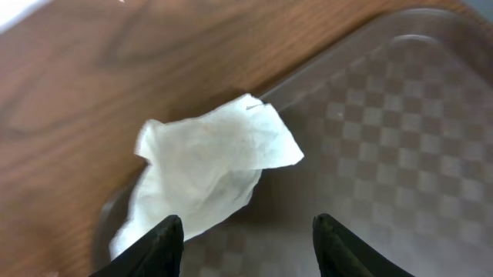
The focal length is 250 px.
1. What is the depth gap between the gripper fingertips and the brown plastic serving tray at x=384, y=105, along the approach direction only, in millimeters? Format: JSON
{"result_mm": 95}
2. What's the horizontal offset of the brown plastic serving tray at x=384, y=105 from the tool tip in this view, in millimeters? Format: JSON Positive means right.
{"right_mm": 95}
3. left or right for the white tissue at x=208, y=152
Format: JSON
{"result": "left"}
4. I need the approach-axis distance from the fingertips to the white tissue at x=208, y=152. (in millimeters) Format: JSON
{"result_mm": 62}
